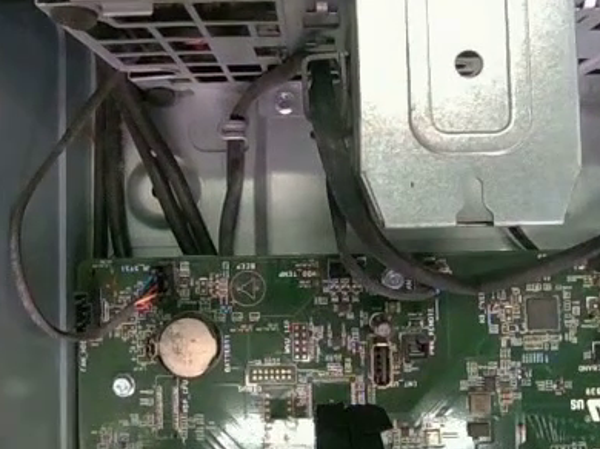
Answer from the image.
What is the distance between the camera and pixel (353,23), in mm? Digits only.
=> 137
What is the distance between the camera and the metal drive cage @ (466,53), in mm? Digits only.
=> 133
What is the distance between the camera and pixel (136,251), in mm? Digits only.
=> 233
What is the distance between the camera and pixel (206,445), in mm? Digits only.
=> 215
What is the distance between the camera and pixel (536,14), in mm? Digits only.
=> 132
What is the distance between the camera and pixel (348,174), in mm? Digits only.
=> 142
